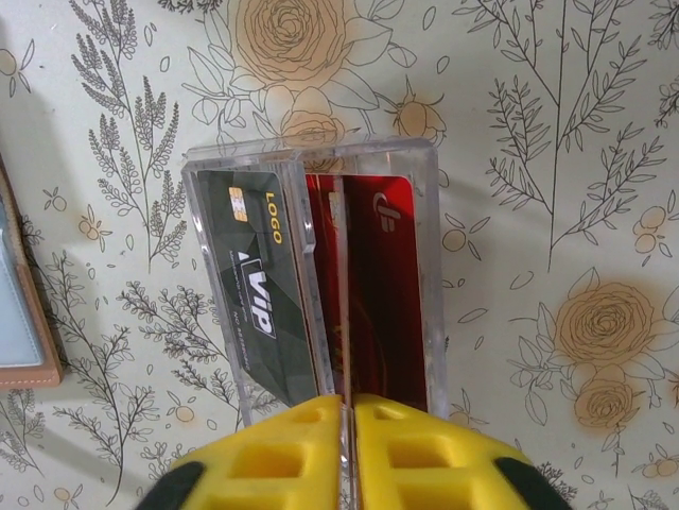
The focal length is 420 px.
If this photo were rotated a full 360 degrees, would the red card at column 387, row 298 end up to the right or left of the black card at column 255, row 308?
right
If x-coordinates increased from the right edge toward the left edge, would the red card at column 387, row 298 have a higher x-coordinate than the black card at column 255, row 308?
no
